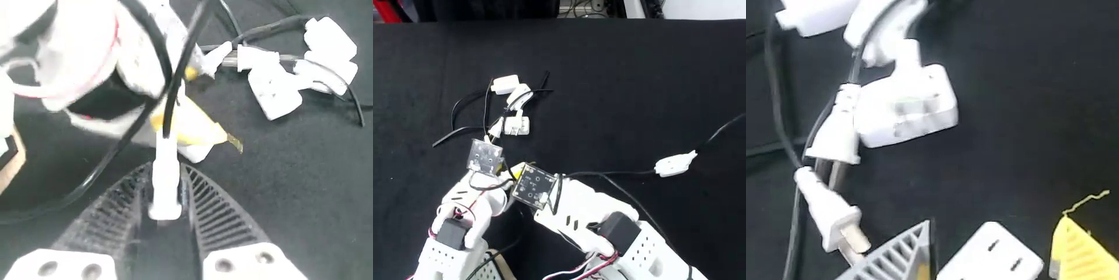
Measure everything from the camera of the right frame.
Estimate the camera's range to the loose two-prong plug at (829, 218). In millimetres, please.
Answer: 173
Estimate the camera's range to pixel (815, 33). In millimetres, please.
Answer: 245
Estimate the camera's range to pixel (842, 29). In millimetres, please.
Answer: 248
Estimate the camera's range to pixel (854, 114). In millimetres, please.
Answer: 196
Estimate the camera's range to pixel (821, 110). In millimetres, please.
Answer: 220
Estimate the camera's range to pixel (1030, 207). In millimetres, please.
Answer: 190
